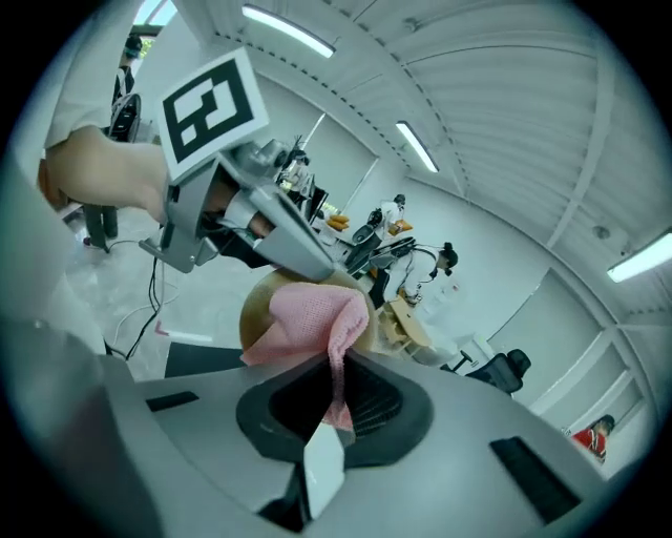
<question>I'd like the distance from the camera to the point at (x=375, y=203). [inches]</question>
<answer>About 166 inches</answer>
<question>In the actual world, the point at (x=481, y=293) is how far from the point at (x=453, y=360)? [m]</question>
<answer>About 1.25 meters</answer>
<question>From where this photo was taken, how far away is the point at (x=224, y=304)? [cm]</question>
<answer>About 114 centimeters</answer>
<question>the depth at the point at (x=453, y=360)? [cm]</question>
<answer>About 203 centimeters</answer>
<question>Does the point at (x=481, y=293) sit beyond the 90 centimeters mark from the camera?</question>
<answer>Yep</answer>
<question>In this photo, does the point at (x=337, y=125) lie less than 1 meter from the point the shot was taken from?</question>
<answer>Nope</answer>
